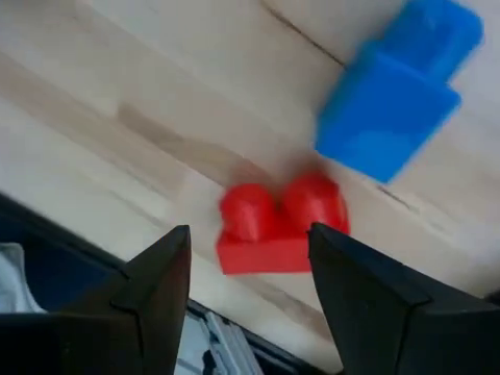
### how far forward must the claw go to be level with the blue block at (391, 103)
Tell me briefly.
0.6 inches along the approach axis.

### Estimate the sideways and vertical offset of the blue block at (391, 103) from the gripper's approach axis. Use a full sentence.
The gripper should go 1.7 inches to the right and 1.7 inches up.

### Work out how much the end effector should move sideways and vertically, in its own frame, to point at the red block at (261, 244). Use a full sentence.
The gripper should go 0.3 inches to the right and 1.0 inches down.

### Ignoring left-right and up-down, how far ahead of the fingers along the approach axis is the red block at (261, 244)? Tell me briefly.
Roughly 1.6 inches ahead of the tips.

